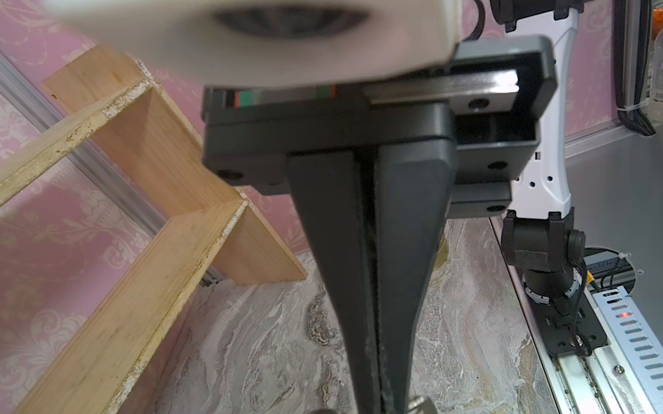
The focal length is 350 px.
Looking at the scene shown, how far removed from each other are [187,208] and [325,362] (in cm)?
37.7

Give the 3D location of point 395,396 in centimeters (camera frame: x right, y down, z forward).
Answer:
(1.8, 5.0, 9.3)

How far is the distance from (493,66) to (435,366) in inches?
18.20

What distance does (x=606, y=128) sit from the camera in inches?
24.55

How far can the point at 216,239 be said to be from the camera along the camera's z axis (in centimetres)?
58.5

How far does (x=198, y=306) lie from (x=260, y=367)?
1.024 feet

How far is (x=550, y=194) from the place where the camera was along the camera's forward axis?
1.164 ft

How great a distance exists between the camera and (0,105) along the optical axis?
2.319 ft

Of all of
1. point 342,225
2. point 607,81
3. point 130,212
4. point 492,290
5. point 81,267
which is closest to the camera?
point 342,225

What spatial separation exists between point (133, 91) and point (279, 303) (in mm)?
426

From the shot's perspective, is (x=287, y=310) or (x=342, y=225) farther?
(x=287, y=310)

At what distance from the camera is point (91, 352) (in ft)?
1.680

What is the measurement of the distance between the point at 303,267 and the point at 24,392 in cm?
47.1

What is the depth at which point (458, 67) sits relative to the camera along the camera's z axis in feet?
0.311

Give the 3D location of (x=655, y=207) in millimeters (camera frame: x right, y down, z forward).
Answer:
(485, -1, 467)

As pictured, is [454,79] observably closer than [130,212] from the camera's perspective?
Yes

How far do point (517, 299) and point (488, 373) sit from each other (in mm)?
114

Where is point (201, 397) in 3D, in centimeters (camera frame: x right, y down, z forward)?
(-23.6, 33.2, 65.5)

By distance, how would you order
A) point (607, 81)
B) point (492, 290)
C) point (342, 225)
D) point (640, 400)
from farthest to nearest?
1. point (607, 81)
2. point (492, 290)
3. point (640, 400)
4. point (342, 225)

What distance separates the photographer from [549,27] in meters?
0.328

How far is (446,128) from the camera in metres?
0.088

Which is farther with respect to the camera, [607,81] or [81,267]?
[81,267]

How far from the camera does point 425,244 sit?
0.294ft
